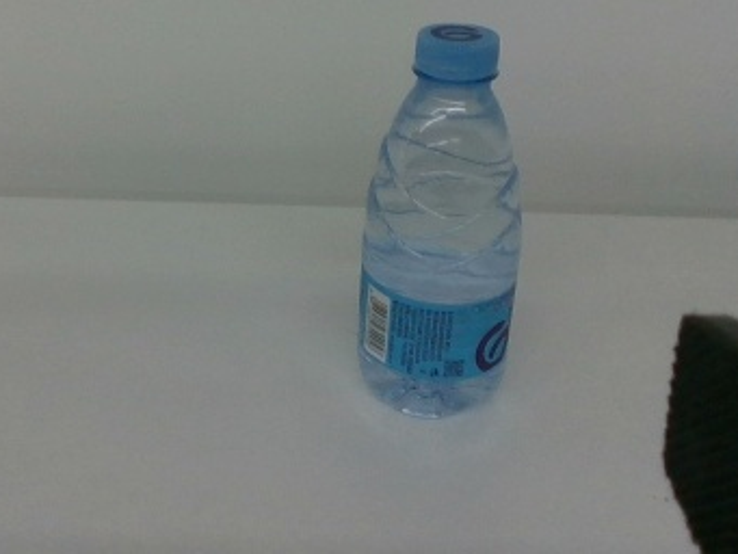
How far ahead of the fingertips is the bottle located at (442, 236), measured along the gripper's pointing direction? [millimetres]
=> 239
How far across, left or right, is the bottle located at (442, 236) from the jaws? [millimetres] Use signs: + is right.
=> 54
